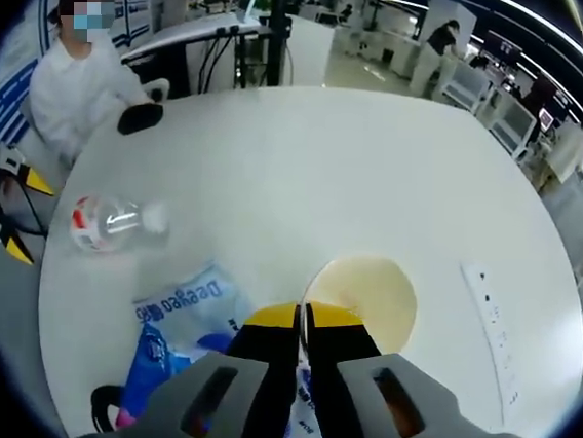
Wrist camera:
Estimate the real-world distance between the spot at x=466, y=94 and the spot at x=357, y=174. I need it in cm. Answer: It comes to 261.6 cm.
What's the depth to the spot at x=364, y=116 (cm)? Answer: Approximately 37.0 cm.
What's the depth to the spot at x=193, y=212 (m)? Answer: It's about 0.223 m away.
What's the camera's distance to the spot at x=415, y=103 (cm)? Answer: Depth: 46.6 cm.
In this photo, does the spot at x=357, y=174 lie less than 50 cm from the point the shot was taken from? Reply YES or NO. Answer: YES.
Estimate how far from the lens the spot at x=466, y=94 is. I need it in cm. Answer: Roughly 153.4 cm from the viewpoint.
